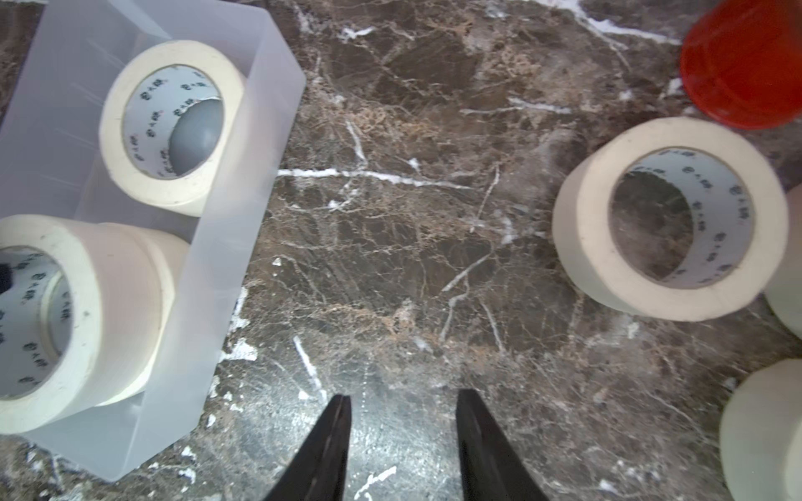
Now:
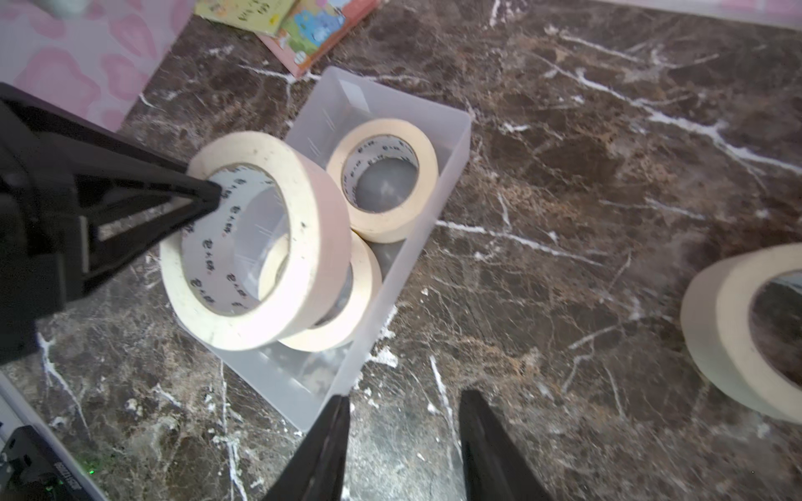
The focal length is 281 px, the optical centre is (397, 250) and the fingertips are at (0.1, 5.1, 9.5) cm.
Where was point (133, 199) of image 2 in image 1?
out of view
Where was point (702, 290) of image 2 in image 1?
[567, 195]
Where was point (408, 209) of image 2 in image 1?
[215, 162]
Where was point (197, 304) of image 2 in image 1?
out of view
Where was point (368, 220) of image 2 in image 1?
[172, 190]
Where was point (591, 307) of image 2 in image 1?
[462, 239]
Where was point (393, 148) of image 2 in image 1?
[196, 84]
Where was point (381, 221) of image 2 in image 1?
[187, 186]
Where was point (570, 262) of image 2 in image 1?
[435, 191]
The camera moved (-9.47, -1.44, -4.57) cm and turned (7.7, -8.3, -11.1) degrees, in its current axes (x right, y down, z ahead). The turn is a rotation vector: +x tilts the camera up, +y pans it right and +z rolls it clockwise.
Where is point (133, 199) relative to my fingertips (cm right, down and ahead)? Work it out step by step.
Same point in image 1: out of view, so can't triangulate
Estimated depth ≈ 12.3 cm
Right of the camera = (x - centre x) · depth / focal length = (133 - 397) · 12.3 / 281 = -11.6 cm
Down from the camera = (y - centre y) · depth / focal length = (199 - 250) · 12.3 / 281 = -2.2 cm
Offset = (right, down, depth) - fingertips = (-11.6, -2.2, 12.3) - (0.1, 5.1, 9.5) = (-11.7, -7.3, 2.8) cm
Between the fingers? no
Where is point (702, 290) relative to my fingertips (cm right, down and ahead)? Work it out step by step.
Same point in image 1: (567, 195)
Lens distortion: small
Without the rotation = (567, 195) rotated by (-7.7, 8.3, 11.1) degrees = (631, 270)
Shift in x = 631 - 702 = -71 px
Pixels from centre = 631 - 397 = 234 px
Depth = (focal length · move right - pixels from centre · move ahead) / shift = (281 · (-9.47) - 234 · (-4.57)) / (-71) = (-2661.07 - (-1069.38)) / (-71) = -1591.69 / (-71) = 22.4 cm
Right of the camera ≈ 24.4 cm
Down from the camera ≈ 3.0 cm
Offset = (right, down, depth) - fingertips = (24.4, 3.0, 22.4) - (0.1, 5.1, 9.5) = (24.3, -2.1, 12.9) cm
Between the fingers? no
